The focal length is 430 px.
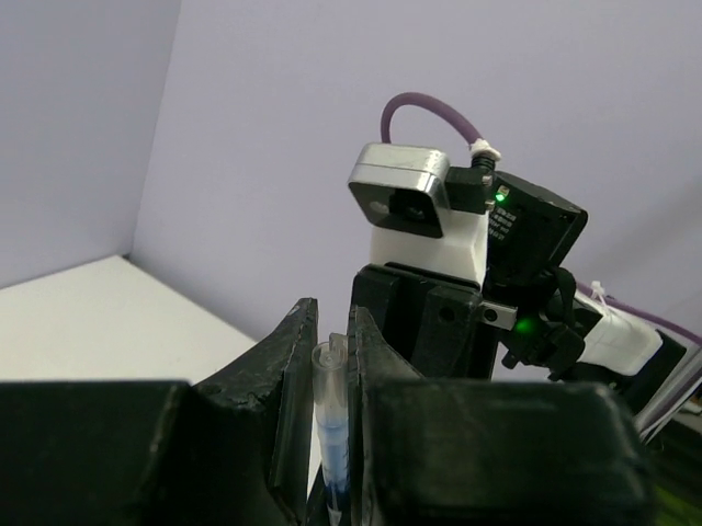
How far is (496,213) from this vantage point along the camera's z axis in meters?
0.242

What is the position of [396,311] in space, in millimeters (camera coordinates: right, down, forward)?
(21, 21, 204)

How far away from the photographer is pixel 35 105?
0.618 meters

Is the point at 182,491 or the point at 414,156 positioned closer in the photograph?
the point at 182,491

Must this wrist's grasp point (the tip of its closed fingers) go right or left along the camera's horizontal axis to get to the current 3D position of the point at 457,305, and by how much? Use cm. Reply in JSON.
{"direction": "right", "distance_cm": 5.2}

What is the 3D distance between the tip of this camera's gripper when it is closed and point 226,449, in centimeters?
10.0

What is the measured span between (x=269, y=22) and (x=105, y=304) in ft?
1.841

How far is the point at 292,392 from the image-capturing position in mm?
85

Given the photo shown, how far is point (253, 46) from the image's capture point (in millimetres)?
727

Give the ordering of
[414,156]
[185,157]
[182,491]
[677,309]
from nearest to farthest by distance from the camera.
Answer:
[182,491]
[414,156]
[677,309]
[185,157]

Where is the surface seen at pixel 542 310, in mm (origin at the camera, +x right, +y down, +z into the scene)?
(126, 29, 283)

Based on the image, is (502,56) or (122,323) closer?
(502,56)

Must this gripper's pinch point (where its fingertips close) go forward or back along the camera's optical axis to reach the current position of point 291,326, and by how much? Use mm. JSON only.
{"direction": "back", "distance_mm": 30}

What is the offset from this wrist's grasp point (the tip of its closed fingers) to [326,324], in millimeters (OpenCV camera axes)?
(-41, 95, 679)

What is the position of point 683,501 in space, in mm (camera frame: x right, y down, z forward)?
(1772, 1249, 2276)

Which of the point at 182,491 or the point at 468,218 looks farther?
the point at 468,218

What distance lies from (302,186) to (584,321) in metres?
0.550

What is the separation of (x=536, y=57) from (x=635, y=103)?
14.2 cm

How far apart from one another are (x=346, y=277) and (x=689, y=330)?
1.738 ft

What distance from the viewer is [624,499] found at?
0.029 meters

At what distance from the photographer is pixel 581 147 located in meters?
0.596

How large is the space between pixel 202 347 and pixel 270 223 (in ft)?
0.843

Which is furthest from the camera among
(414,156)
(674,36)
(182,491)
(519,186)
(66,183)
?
(66,183)

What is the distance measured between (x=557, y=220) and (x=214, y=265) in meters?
0.762

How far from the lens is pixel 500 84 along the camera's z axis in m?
0.611

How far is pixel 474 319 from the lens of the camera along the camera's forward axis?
0.192 m

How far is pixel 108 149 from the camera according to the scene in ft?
2.524
